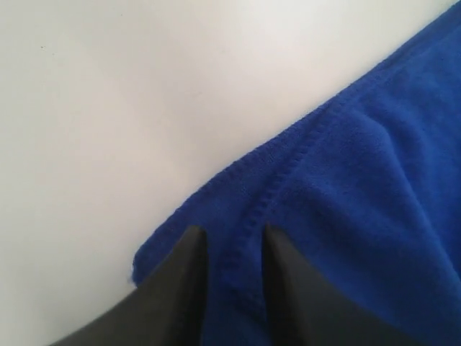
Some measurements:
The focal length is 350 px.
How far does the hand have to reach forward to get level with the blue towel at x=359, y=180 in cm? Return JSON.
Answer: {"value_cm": 4.4}
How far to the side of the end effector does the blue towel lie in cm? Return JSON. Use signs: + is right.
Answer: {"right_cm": 5.6}
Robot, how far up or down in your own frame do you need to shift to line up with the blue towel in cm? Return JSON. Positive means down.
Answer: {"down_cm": -0.7}
